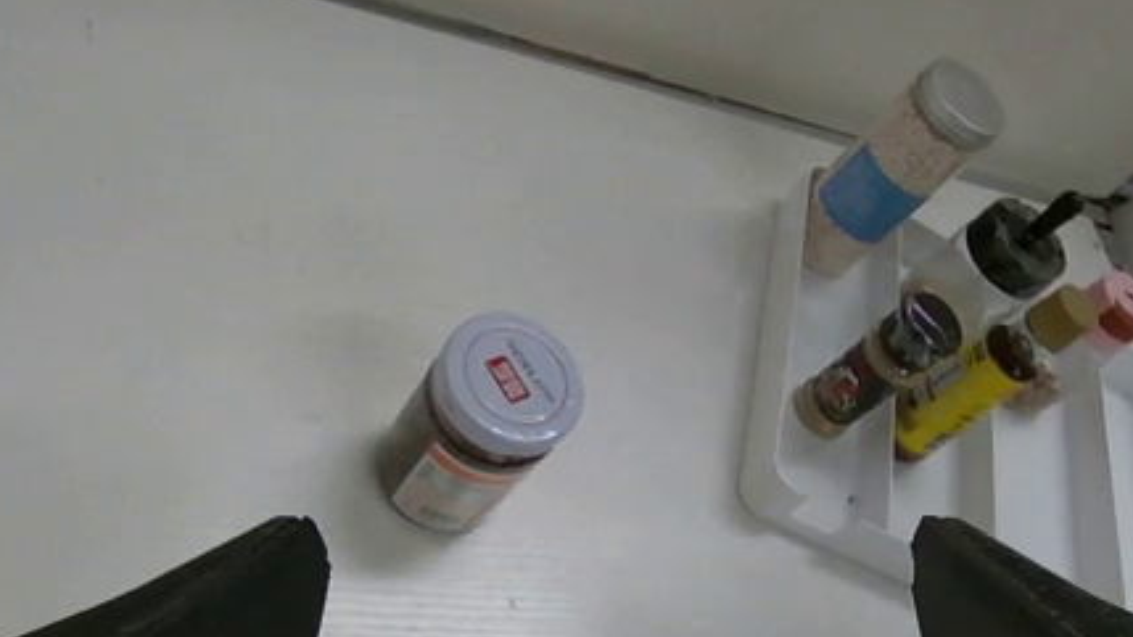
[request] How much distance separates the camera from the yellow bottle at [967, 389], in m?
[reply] 0.587 m
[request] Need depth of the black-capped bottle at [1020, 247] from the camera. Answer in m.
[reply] 0.619 m
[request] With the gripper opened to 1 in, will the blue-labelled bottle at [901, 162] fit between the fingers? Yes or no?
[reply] no
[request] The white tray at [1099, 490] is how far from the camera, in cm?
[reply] 70.8 cm
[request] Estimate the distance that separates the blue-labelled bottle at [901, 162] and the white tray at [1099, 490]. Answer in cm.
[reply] 27.4 cm
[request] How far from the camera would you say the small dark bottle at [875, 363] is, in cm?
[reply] 56.6 cm
